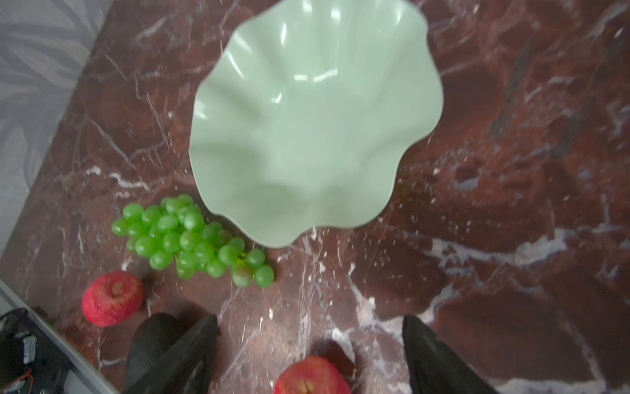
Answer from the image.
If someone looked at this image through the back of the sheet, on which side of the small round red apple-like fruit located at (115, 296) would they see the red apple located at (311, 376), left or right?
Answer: Left
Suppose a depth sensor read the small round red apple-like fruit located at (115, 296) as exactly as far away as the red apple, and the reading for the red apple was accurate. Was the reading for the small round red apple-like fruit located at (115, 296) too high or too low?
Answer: Too low
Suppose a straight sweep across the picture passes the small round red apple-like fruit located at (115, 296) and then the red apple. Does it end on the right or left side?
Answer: Right
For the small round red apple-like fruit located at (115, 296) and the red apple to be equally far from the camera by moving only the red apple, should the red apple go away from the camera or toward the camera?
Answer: Away from the camera
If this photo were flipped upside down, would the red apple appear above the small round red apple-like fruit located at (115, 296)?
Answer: Yes
